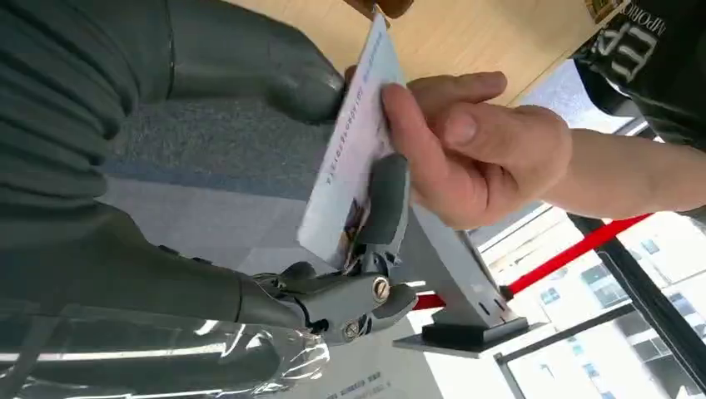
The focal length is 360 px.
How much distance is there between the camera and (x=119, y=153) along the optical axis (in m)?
1.250

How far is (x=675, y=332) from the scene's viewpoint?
7.490 ft

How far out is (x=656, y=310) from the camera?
2.362 meters

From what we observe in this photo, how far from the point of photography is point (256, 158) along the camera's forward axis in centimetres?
150.8

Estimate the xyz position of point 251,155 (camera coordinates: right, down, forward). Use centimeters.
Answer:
(-41.9, -19.4, 148.2)

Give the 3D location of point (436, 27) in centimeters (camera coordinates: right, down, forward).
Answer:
(8.7, -18.4, 37.8)

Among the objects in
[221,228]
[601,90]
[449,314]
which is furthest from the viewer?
[221,228]

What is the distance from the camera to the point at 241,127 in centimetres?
134.6

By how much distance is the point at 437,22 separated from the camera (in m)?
0.373

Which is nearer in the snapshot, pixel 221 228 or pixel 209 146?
pixel 209 146

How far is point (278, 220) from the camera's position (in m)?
1.977

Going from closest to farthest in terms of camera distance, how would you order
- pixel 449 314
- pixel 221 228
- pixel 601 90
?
pixel 601 90 < pixel 449 314 < pixel 221 228

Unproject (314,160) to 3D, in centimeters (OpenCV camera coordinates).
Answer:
(-17.9, -18.8, 164.5)

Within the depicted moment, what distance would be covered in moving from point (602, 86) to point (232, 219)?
1.585 m

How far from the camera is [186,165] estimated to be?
1.406 metres

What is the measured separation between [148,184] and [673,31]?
157.9cm

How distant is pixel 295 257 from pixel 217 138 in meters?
1.263

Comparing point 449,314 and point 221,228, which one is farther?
point 221,228

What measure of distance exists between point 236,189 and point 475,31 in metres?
1.403

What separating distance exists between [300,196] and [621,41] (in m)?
1.448

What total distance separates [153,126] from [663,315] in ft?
10.175

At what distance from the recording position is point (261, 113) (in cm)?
132.3
